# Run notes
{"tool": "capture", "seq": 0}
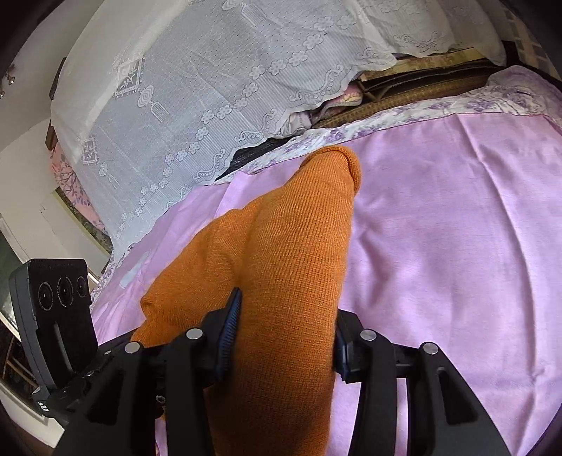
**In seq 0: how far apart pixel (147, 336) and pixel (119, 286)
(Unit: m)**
0.610

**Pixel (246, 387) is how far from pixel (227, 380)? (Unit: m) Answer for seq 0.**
0.010

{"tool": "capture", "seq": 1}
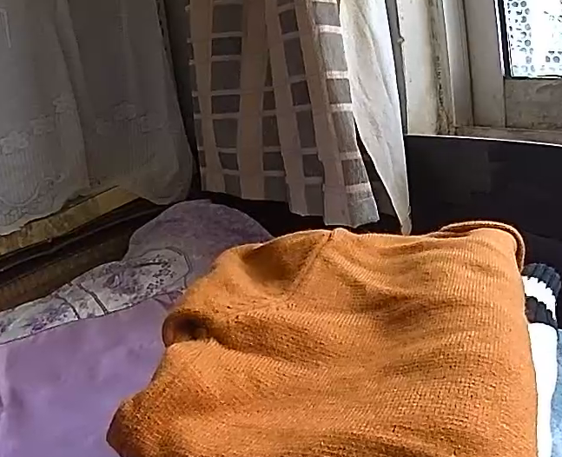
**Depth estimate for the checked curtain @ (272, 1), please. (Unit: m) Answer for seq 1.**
0.587

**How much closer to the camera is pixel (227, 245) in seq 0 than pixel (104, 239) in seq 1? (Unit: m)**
0.739

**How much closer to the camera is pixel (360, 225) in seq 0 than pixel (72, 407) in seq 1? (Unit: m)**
0.233

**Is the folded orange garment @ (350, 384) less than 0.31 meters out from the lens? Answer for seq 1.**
Yep

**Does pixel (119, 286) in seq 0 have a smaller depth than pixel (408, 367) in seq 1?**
Nope

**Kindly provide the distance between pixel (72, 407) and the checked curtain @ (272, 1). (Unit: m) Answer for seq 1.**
0.483

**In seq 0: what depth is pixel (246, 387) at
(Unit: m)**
0.068

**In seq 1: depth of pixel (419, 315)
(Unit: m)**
0.204

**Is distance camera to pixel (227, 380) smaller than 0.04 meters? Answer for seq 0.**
Nope

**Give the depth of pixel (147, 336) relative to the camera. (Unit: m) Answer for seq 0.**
0.122

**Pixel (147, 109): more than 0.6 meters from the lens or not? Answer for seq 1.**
Yep

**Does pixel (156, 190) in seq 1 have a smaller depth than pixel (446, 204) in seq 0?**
Nope

